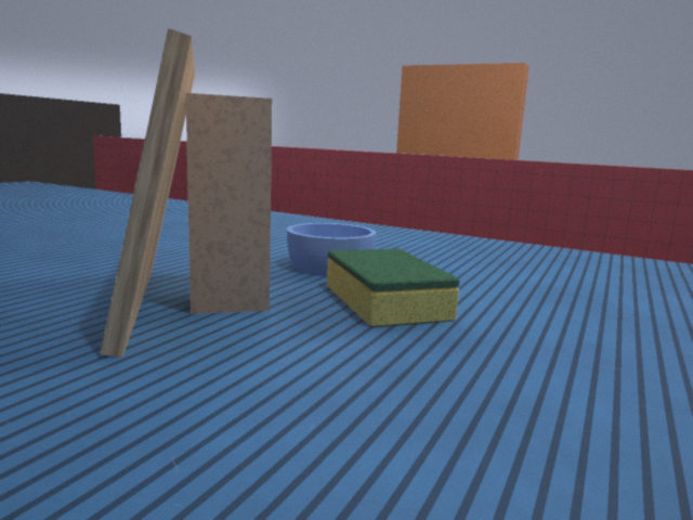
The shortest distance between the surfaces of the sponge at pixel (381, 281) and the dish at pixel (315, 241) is 2.2 cm.
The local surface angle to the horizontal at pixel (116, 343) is 90 deg.
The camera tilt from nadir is 77 deg.
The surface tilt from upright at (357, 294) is 0 deg.
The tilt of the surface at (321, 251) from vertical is 6 deg.
